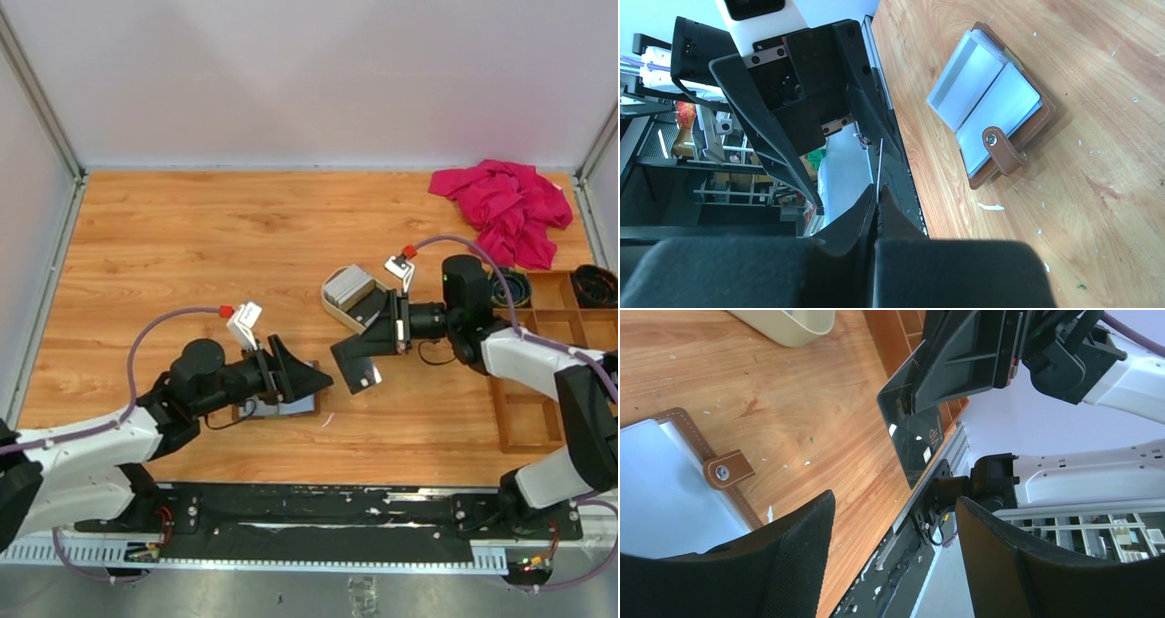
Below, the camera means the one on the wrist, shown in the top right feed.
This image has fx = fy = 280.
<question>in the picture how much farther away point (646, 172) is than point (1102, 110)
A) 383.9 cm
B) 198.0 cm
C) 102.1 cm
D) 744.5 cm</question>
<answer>A)</answer>
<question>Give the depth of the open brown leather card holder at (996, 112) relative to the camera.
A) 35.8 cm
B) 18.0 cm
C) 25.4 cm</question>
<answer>C)</answer>
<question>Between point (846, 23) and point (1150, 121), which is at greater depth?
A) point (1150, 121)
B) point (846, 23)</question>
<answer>B)</answer>
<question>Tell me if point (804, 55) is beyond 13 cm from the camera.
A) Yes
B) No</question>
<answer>A)</answer>
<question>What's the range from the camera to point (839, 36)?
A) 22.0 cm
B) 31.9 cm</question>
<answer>A)</answer>
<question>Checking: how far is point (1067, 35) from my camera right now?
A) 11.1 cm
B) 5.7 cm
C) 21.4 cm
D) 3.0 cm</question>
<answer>C)</answer>
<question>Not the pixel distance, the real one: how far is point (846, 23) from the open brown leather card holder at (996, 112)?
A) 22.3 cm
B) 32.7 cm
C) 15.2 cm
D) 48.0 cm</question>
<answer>C)</answer>
